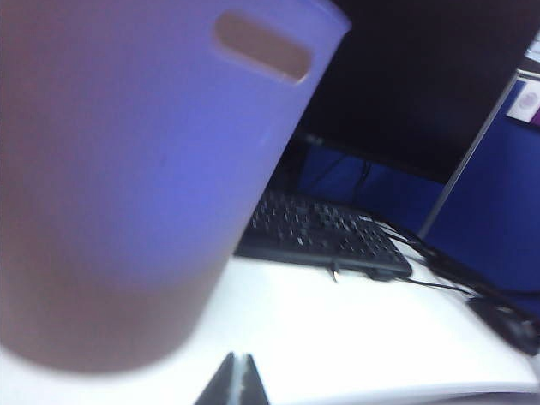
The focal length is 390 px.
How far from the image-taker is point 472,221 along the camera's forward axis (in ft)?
2.931

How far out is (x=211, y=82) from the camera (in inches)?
7.16

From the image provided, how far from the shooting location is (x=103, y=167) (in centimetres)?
19.3

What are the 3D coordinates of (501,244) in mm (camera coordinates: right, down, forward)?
(492, 90, 825)

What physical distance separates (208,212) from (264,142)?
0.051 m

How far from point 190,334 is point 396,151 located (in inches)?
18.59

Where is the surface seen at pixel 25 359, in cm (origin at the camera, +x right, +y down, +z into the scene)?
(-15.5, 9.9, 24.9)

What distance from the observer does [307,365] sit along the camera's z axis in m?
0.346

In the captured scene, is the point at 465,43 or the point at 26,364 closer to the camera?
the point at 26,364

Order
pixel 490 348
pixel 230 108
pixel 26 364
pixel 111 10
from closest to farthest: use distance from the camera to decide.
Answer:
1. pixel 111 10
2. pixel 230 108
3. pixel 26 364
4. pixel 490 348

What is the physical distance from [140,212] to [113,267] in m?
0.039

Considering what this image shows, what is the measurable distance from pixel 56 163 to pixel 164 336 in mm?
134

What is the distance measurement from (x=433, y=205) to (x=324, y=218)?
1.591 feet

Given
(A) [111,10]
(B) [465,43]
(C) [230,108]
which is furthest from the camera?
(B) [465,43]

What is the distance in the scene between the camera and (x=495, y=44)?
0.599 metres

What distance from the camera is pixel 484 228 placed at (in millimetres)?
864

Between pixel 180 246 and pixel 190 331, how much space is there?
96mm

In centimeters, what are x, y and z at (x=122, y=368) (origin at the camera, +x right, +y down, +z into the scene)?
(-9.7, 10.9, 25.9)

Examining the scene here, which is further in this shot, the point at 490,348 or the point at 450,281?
the point at 450,281

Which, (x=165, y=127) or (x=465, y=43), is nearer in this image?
(x=165, y=127)

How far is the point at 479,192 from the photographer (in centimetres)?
89.1

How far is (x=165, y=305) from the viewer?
0.248m

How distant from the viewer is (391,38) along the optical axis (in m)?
0.534
